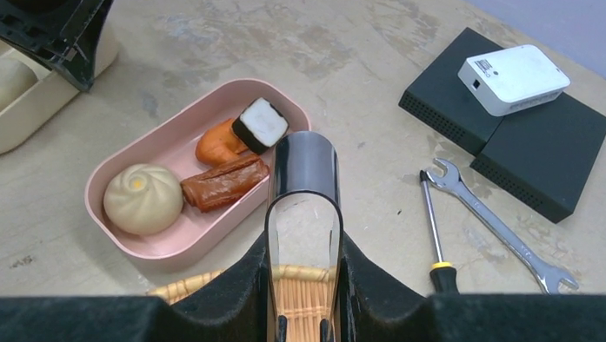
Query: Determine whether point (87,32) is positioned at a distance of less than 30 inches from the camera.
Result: yes
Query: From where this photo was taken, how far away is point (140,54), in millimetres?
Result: 415 millimetres
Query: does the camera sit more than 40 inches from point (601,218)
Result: no
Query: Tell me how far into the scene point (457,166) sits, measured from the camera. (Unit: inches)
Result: 15.2 inches
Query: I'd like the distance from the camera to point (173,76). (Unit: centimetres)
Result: 40.4 centimetres
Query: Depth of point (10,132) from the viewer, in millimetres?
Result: 323 millimetres
